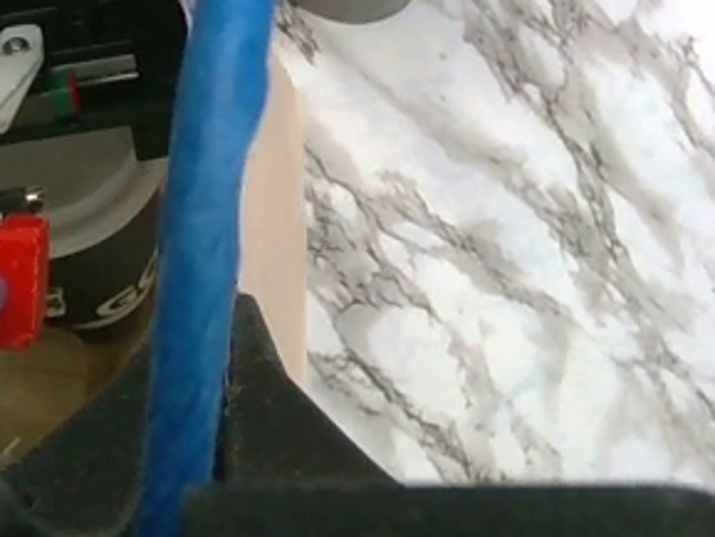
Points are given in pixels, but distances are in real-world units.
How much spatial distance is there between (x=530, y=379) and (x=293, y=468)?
1.509 feet

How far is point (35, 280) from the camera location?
0.474 feet

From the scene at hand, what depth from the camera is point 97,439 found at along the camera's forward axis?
9.0 cm

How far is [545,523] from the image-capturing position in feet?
0.115

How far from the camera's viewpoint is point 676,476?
1.793 ft

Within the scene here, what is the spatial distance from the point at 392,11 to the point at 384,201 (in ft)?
0.383

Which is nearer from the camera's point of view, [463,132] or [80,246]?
[80,246]

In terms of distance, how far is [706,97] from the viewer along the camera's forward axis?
2.086ft

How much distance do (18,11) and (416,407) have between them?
0.349m

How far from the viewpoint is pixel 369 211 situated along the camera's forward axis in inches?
20.72

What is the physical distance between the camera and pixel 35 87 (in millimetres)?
194

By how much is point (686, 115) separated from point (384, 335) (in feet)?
0.851

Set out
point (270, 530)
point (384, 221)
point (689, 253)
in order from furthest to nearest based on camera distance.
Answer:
point (689, 253)
point (384, 221)
point (270, 530)

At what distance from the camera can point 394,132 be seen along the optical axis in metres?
0.546

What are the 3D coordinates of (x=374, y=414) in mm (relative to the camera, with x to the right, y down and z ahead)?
(7, 72, 495)

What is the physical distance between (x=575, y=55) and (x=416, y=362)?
22.9cm

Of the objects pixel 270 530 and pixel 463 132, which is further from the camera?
pixel 463 132

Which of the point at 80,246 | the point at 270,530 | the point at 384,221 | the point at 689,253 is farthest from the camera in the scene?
the point at 689,253

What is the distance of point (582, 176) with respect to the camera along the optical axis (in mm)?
583

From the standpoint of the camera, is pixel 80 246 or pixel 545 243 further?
pixel 545 243

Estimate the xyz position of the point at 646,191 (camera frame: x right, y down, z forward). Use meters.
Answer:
(0.171, -0.047, 0.596)

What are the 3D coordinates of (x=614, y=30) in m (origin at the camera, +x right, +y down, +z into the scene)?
(0.162, -0.151, 0.626)

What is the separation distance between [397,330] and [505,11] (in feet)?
0.725
